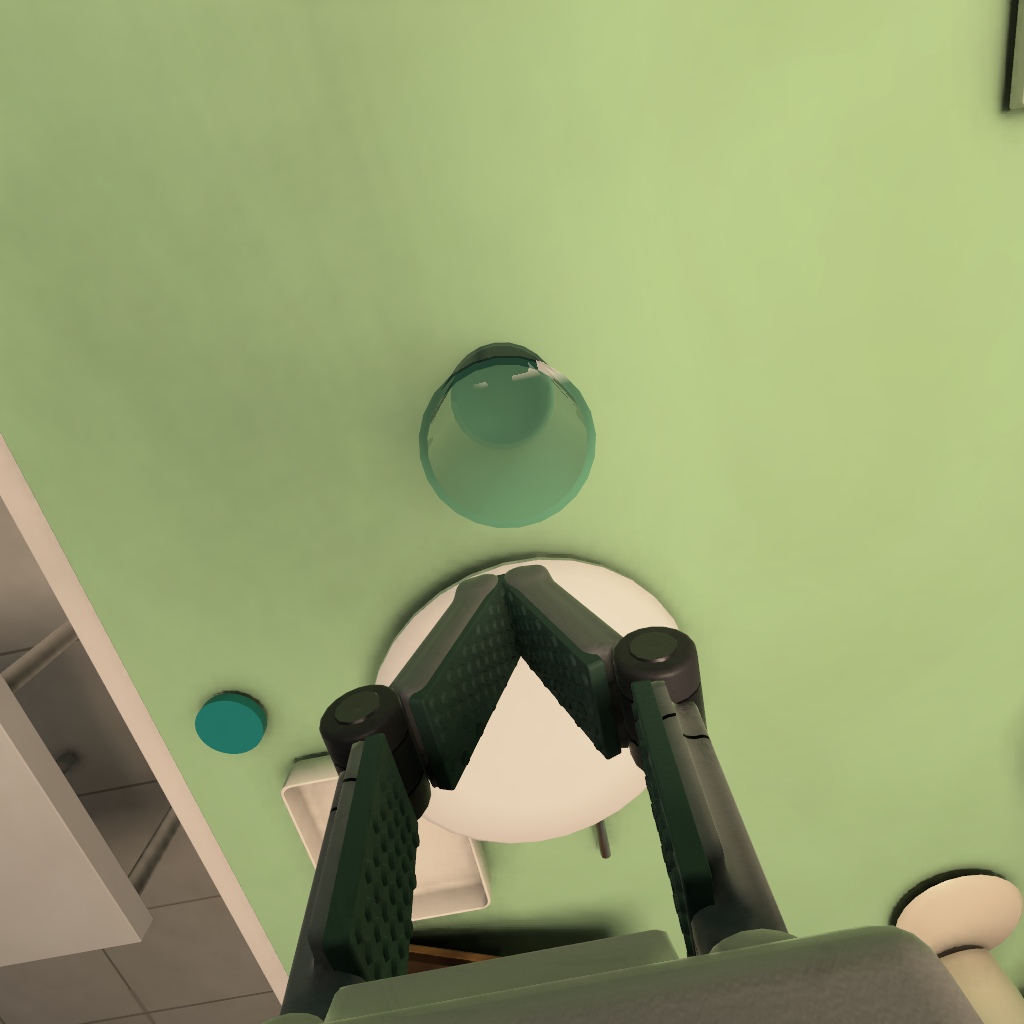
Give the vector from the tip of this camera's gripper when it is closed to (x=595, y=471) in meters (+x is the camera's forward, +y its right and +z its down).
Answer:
(0.272, 0.061, -0.059)

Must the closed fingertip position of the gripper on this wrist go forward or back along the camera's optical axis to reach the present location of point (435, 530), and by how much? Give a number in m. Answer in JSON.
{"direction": "forward", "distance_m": 0.284}

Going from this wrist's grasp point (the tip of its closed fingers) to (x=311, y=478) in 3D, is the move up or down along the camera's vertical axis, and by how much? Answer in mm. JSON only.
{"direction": "up", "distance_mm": 54}

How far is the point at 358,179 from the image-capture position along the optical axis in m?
0.356

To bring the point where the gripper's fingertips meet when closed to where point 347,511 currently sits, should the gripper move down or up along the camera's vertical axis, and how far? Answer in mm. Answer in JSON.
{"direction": "up", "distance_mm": 30}

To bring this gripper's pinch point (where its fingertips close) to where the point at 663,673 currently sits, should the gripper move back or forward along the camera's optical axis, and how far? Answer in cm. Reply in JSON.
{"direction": "back", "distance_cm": 5.0}

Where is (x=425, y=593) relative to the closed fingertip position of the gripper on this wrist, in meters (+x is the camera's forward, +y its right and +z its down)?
(0.303, -0.067, 0.034)

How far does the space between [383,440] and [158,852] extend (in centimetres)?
110.4

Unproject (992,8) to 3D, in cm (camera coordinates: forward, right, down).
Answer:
(33.6, 27.4, -28.8)

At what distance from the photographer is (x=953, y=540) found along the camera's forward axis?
1.501ft

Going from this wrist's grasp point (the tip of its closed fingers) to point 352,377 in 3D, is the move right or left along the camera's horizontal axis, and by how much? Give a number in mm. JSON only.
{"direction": "left", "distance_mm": 108}

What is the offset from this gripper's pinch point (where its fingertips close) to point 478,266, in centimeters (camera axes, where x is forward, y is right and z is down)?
(22.0, -2.1, -18.6)

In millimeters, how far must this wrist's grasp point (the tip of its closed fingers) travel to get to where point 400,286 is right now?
292

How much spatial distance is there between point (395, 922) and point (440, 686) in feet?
0.135

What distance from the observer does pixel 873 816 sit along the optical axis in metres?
0.560

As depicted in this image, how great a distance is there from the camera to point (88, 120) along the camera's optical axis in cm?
34.0

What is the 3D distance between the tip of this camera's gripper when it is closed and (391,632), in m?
0.335

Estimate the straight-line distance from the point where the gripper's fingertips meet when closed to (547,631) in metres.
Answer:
0.027

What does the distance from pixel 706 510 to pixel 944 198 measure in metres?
0.244

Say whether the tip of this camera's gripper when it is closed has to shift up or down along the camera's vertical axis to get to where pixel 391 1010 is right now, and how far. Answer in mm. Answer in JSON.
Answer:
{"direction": "down", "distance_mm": 18}
